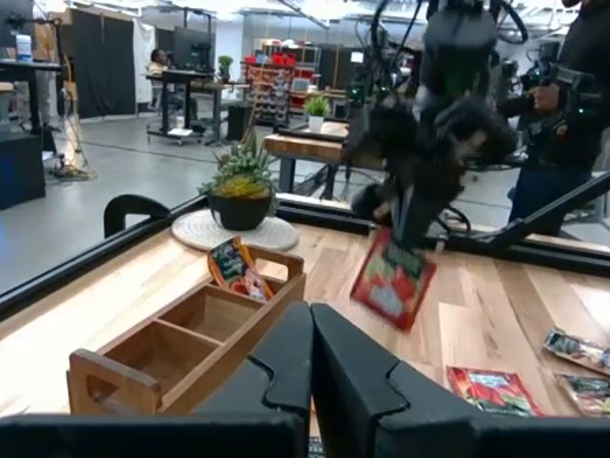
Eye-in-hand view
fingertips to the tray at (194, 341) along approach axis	20.8 centimetres
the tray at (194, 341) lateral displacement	7.6 centimetres left
